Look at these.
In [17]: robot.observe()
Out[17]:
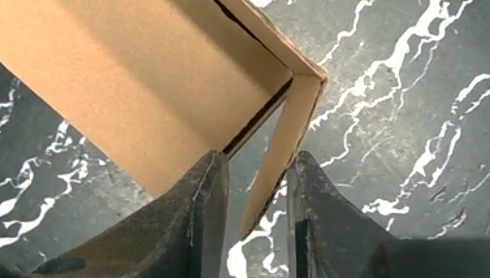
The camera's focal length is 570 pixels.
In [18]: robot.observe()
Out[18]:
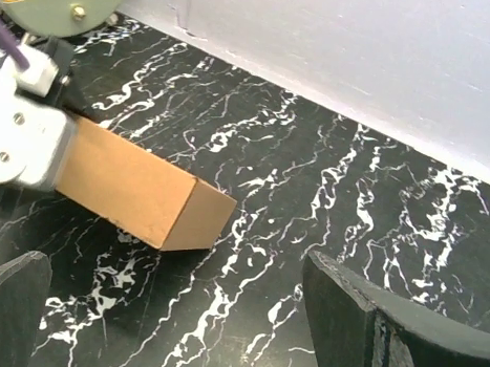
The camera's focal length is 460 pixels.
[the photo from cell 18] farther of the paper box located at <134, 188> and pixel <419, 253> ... Pixel <419, 253>
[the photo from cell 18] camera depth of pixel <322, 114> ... 28.4 inches
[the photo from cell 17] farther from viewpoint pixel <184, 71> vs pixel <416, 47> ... Pixel <416, 47>
